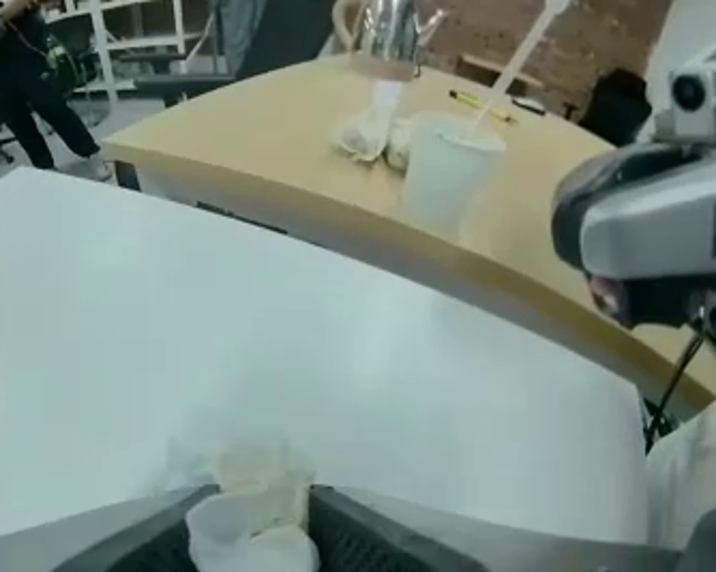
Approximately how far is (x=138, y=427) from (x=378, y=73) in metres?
0.826

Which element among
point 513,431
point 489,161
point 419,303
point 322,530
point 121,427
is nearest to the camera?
point 322,530

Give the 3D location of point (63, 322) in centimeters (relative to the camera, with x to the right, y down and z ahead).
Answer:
(-15.7, 1.5, 12.7)

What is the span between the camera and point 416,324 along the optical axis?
187mm

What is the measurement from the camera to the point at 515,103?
33.98 inches

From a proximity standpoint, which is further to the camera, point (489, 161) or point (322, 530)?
point (489, 161)

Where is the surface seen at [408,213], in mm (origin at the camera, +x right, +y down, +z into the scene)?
(43, -61, 283)

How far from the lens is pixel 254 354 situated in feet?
0.484

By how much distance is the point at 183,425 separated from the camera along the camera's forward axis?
11.4 cm

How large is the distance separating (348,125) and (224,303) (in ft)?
0.832

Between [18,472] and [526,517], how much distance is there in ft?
0.749

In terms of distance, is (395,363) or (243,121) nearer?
(395,363)

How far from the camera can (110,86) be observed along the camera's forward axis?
245.9 cm

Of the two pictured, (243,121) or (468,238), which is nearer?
(468,238)

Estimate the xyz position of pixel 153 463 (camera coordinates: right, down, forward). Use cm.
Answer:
(-7.8, 7.1, 9.9)

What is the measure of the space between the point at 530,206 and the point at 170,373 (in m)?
0.384

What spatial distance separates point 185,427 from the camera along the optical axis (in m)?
0.113

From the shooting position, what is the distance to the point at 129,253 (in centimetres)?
17.4

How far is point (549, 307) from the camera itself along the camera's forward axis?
0.887ft

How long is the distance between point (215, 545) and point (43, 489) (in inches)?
3.50

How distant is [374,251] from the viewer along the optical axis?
0.299m

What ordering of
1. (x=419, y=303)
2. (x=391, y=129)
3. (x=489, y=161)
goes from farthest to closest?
(x=391, y=129)
(x=489, y=161)
(x=419, y=303)

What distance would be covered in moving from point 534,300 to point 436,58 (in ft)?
10.314
